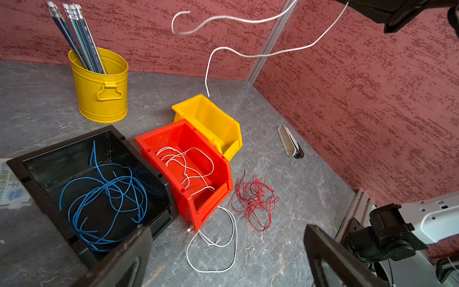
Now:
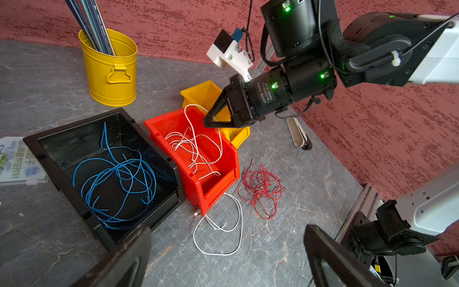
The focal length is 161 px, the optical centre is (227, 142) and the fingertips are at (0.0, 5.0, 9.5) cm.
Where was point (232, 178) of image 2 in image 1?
[225, 191]
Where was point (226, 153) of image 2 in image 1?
[218, 165]
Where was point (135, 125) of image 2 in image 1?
[125, 142]
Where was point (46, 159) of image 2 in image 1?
[30, 182]
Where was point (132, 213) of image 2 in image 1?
[122, 233]
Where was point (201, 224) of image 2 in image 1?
[194, 241]
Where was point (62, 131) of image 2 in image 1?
[50, 152]
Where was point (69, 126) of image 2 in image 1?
[56, 145]
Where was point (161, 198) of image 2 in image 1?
[153, 215]
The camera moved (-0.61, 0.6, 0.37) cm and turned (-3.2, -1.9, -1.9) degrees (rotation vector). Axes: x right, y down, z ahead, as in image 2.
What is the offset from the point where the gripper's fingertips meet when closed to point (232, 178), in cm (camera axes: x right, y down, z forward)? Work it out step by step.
Match in image 1: (225, 191)
Lens distortion: small
Corrected for the turn = (225, 191) rotated by (3.2, 1.9, 1.9) degrees = (229, 181)
Shift in x = 229 - 232 = -3 px, too small to triangulate
Depth ≈ 34.7 cm
Right of the camera ≈ 1.1 cm
Down from the camera ≈ 7.3 cm
Offset = (right, down, depth) - fingertips = (1.1, 7.3, 34.7) - (0.0, 5.0, 9.5) = (1.1, 2.3, 25.2) cm
Between the fingers? no
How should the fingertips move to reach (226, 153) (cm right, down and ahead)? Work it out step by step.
Match in image 1: (218, 165)
Lens distortion: small
Corrected for the turn = (218, 165) rotated by (3.2, 1.9, 1.9) degrees = (223, 156)
Shift in x = 223 - 226 = -3 px, too small to triangulate
Depth ≈ 34.8 cm
Right of the camera ≈ -0.2 cm
Down from the camera ≈ 2.2 cm
Offset = (right, down, depth) - fingertips = (-0.2, 2.2, 34.8) - (0.0, 5.0, 9.5) = (-0.2, -2.8, 25.3) cm
Between the fingers? no
